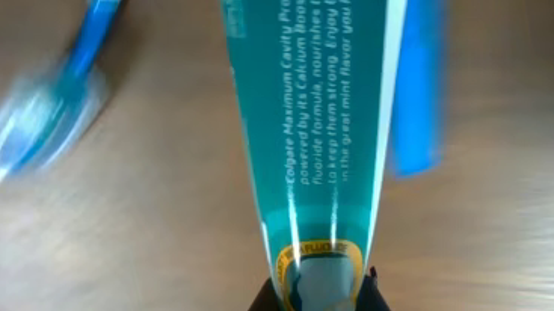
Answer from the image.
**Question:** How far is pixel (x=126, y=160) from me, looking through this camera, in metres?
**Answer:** about 0.161 m

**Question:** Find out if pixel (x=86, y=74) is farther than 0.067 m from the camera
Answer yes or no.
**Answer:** yes

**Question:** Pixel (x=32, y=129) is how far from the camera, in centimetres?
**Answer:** about 13.4 cm

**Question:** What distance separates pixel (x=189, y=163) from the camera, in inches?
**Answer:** about 6.2 in

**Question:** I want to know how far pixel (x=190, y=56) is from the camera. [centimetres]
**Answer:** about 14.2 cm

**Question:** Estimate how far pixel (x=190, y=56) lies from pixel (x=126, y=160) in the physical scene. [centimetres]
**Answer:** about 4.2 cm

